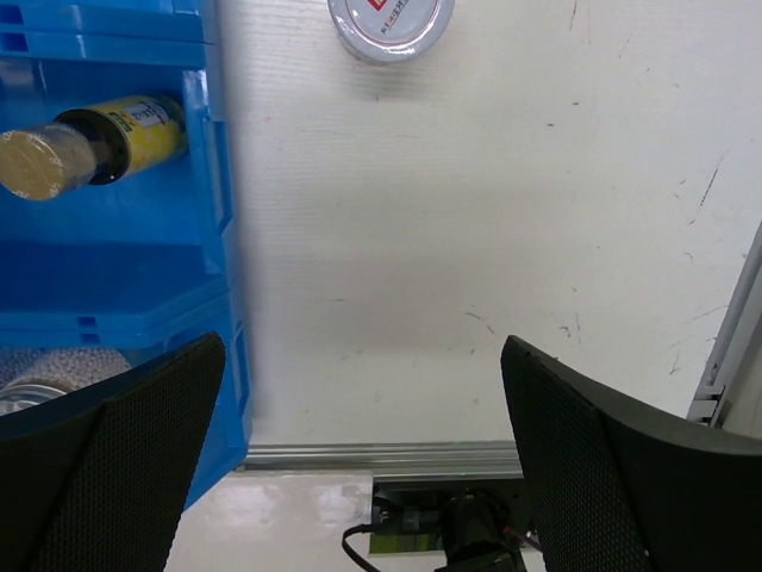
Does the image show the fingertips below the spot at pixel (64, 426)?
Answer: no
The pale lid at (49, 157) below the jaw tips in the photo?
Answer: no
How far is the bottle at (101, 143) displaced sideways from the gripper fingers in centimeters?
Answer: left by 12
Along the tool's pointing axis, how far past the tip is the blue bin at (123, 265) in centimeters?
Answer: 13
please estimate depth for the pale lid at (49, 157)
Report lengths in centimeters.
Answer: 18
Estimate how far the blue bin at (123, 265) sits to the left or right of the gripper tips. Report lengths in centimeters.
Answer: left by 17
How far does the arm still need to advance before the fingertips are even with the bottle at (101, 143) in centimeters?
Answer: 11
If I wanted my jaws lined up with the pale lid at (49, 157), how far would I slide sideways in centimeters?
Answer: left by 13
